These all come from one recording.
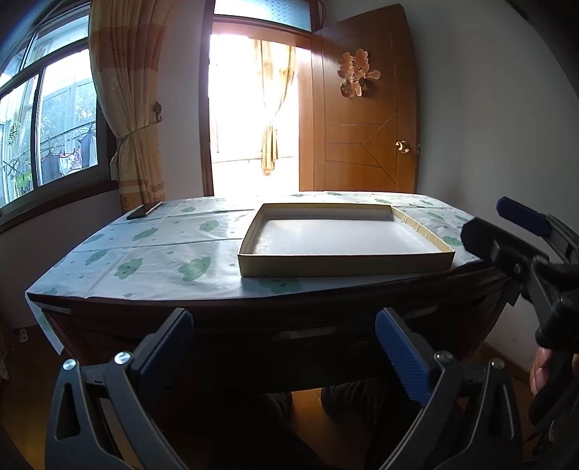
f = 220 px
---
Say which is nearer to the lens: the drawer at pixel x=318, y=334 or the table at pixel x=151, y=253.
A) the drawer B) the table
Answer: A) the drawer
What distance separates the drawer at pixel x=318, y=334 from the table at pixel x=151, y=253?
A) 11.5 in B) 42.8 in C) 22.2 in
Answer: A) 11.5 in
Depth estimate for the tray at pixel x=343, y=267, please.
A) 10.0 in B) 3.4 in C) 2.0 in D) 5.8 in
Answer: A) 10.0 in
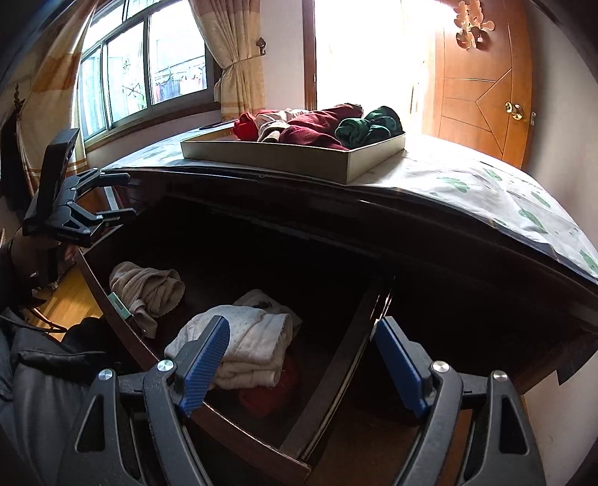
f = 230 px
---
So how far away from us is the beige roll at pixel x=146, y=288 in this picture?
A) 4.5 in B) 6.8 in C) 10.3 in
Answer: C) 10.3 in
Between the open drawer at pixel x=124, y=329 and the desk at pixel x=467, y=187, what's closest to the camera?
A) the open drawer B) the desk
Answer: A) the open drawer
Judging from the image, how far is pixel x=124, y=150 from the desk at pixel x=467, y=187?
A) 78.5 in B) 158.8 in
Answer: A) 78.5 in
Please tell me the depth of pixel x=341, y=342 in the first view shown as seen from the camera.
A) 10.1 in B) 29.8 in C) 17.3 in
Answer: A) 10.1 in
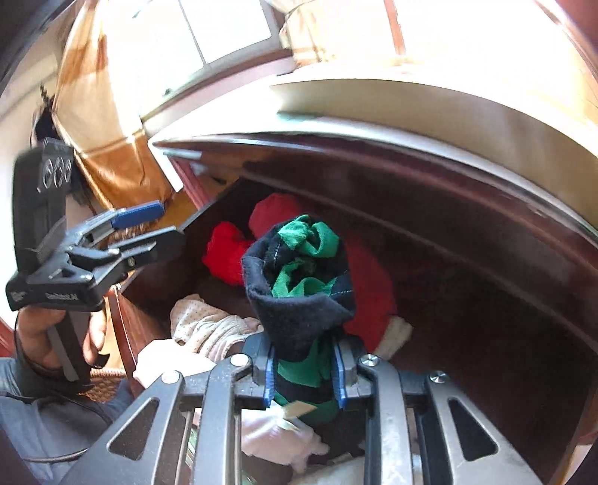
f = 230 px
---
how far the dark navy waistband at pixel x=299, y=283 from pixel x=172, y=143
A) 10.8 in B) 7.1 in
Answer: A) 10.8 in
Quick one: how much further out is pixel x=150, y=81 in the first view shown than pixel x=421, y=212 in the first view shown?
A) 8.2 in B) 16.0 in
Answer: A) 8.2 in
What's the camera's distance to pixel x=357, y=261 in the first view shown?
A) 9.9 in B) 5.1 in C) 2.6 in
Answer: A) 9.9 in
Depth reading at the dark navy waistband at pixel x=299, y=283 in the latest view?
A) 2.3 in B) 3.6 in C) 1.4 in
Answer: B) 3.6 in
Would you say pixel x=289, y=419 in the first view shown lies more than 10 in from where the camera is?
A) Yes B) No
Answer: A) Yes
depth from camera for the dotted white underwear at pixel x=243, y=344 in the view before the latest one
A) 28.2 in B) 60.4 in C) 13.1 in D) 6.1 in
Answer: D) 6.1 in
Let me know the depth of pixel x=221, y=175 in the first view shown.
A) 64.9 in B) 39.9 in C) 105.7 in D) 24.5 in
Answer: C) 105.7 in
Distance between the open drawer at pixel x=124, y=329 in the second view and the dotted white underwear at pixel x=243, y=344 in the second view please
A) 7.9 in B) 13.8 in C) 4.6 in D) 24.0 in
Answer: C) 4.6 in
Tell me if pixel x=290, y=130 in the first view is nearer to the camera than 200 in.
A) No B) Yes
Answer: B) Yes
